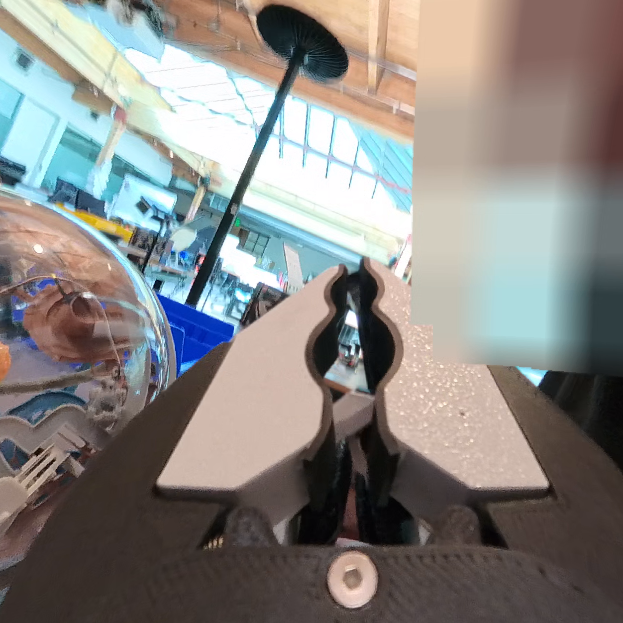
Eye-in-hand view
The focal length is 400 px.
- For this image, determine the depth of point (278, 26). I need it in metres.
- 1.585 m
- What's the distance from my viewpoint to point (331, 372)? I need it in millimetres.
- 1978 mm
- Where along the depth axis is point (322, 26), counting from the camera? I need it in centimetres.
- 145.5 cm
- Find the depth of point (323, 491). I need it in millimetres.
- 77 mm
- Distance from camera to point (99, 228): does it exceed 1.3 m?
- Yep
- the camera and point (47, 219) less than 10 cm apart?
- Nope
